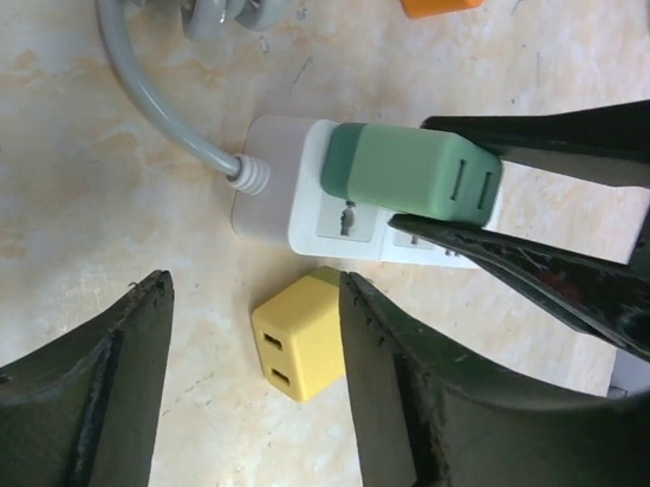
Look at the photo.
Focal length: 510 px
To get to the green adapter at (408, 170), must the yellow plug adapter at (297, 319) move right or left in the picture?
Answer: right
Is the white power strip situated farther than 2.4 centimeters from the tips of the gripper's fingers, straight-line? Write 1 for yes and 0 for no.
Answer: 1
To get to the yellow plug adapter at (297, 319), what vertical direction in the photo does the white power strip need to move in?
Answer: down
To land on the yellow plug adapter at (297, 319), should the green adapter at (408, 170) move up or down on screen?
Answer: down
